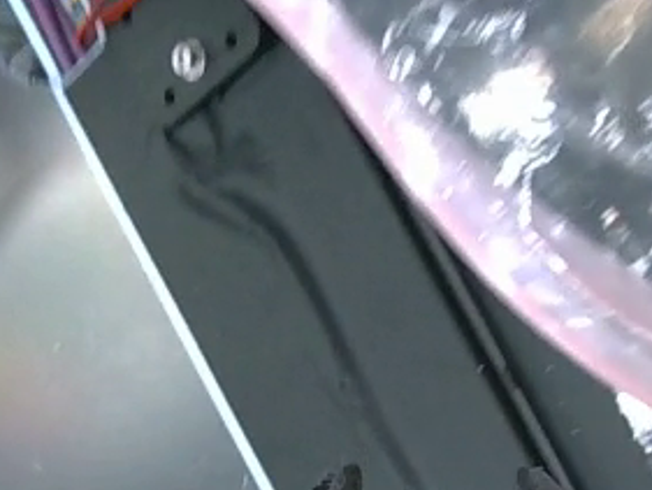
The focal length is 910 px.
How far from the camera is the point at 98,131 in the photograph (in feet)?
1.457

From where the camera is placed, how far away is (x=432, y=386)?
36.3 cm

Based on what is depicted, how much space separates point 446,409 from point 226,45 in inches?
6.92

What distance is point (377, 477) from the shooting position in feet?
1.248

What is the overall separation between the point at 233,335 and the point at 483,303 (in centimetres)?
12.1

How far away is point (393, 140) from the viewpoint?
22.8cm

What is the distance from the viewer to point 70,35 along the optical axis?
44.9 cm

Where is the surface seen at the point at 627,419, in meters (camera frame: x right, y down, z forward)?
(0.112, 0.064, 0.323)

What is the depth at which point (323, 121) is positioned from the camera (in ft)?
1.244

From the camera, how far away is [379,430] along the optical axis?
0.378 meters

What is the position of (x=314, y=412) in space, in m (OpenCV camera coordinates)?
(-0.005, 0.073, 0.395)

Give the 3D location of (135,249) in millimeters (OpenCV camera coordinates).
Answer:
(-87, 3, 441)

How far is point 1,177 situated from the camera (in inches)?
19.09

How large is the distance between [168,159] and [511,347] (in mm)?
177

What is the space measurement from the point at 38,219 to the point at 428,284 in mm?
215

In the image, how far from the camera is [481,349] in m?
0.353

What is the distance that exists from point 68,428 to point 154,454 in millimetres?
58
